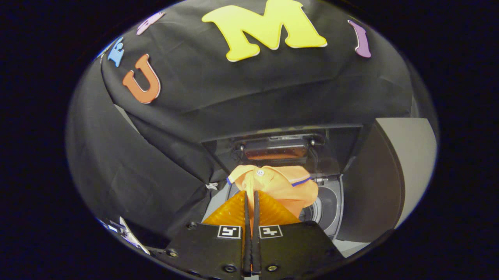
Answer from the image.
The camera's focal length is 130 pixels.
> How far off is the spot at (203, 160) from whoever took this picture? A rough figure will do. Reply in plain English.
It's 93 centimetres away.
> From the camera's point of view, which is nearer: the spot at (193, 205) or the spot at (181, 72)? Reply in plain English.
Looks like the spot at (181, 72).
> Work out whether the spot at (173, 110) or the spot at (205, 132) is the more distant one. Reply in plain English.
The spot at (205, 132) is the more distant one.
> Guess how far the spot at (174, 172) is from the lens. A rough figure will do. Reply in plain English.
81 centimetres from the camera.
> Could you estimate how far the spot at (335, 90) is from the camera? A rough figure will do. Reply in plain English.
Around 40 centimetres.
